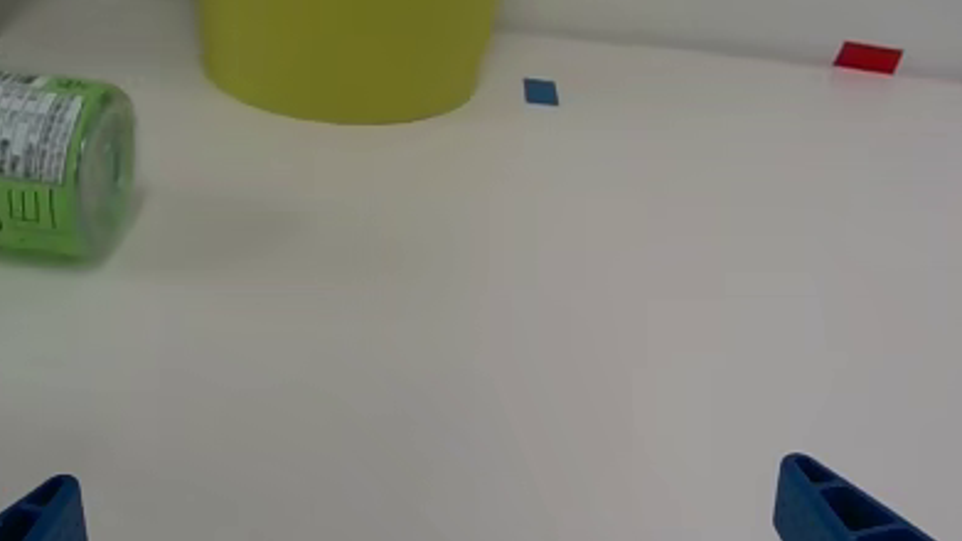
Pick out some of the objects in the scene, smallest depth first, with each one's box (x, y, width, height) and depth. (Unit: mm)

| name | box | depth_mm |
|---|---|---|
| blue square sticker | [524, 79, 35, 27] | 556 |
| red square sticker | [834, 42, 69, 32] | 664 |

